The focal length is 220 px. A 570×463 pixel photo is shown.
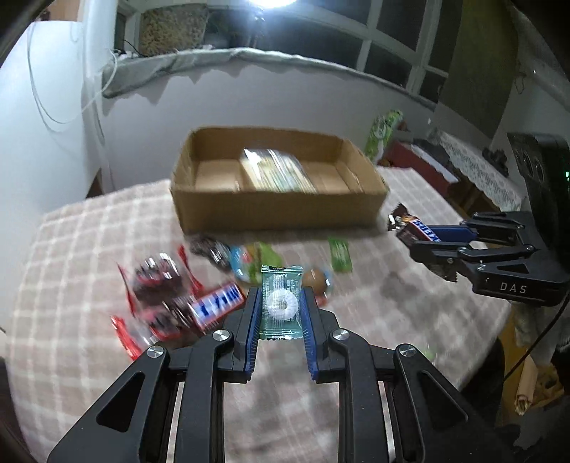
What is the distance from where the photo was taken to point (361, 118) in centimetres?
80.2

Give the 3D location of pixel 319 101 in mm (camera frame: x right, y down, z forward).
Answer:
(141, -497, 688)

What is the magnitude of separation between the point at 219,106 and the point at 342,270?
62.3cm

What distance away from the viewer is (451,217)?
0.36m

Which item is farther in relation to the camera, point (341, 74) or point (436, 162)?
point (436, 162)

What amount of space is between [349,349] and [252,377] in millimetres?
113

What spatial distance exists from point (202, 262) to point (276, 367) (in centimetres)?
12.5

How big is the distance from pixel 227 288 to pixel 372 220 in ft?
0.70

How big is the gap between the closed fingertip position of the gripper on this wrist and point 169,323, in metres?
0.09

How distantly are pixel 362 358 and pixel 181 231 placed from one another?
0.23m

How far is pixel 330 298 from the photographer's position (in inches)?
8.19

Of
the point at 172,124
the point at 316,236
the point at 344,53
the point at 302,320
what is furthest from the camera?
the point at 344,53

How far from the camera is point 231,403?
12.8 centimetres

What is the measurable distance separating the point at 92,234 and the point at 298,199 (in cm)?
26.5

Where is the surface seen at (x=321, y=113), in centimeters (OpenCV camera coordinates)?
(15.2, -46.9, 72.7)

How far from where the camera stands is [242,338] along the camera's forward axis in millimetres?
78

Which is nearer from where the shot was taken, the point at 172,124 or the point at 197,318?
the point at 197,318

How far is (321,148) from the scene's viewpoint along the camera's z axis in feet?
1.18

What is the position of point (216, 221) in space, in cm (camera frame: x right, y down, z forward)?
(-6.9, -1.7, 22.8)

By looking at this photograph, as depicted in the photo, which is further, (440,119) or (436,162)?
(440,119)

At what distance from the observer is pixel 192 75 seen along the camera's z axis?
1.551ft

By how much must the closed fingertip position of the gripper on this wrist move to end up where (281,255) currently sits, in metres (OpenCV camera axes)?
(0.001, -0.015, 0.106)

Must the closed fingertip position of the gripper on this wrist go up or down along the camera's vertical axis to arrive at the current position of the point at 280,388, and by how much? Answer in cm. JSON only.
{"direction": "down", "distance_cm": 8.4}

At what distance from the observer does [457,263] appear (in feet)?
0.41

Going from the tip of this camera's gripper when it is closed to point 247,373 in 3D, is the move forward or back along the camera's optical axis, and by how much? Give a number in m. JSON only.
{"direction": "back", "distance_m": 0.064}

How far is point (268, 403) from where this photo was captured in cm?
13.3

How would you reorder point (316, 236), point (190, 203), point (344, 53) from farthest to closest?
point (344, 53), point (316, 236), point (190, 203)
